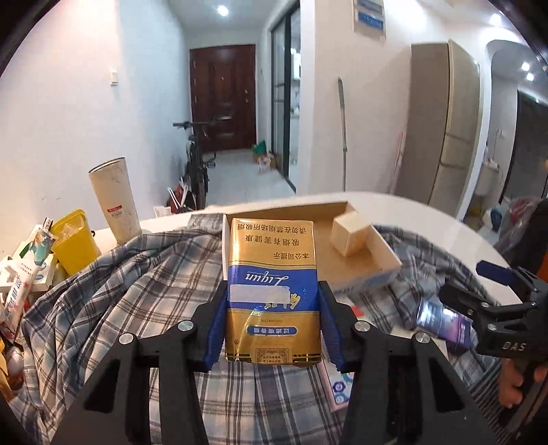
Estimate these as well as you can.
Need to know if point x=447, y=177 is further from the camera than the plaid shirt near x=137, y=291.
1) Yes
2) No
1) Yes
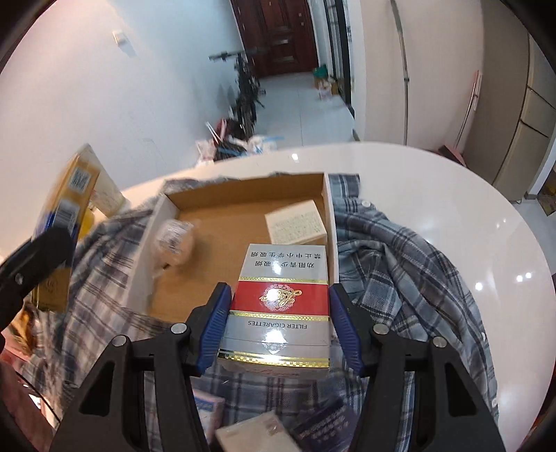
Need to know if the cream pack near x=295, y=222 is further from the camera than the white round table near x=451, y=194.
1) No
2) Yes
1) No
